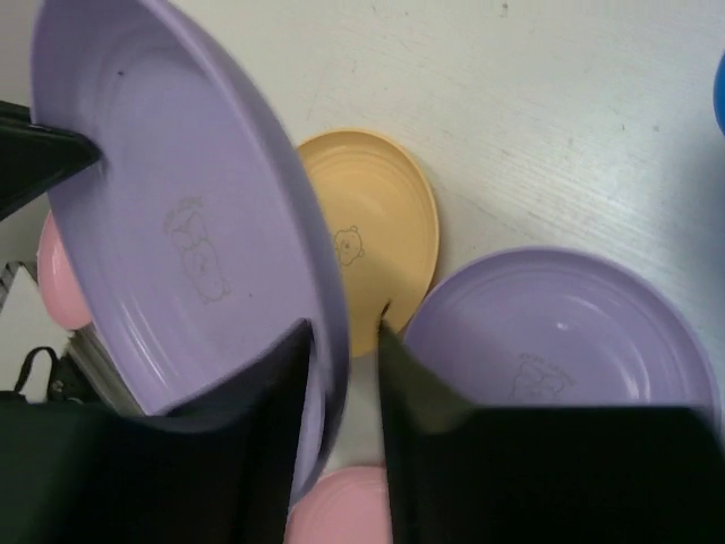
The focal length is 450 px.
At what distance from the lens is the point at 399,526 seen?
73 mm

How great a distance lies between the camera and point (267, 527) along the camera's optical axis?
8.2 cm

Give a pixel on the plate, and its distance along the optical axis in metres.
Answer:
(193, 227), 0.174 metres

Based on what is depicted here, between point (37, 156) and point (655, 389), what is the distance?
363 millimetres

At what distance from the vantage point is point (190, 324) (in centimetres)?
20.2

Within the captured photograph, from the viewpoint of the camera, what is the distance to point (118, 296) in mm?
242

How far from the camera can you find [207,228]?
0.165 meters

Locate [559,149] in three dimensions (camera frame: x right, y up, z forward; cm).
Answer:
(14.2, 9.4, 31.9)

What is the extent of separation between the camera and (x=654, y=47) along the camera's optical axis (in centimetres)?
29.4

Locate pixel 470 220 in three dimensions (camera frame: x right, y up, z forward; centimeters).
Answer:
(8.4, 4.6, 34.7)

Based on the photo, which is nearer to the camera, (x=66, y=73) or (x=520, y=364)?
(x=66, y=73)

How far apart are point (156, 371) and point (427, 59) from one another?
0.321 m

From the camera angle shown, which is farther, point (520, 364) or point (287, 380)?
point (520, 364)

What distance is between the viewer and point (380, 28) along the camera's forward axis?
0.401 metres

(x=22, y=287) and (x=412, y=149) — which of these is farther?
(x=22, y=287)

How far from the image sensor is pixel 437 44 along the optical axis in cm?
37.2

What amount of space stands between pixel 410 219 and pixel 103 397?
0.463 meters

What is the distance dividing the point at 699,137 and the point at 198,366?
12.80 inches
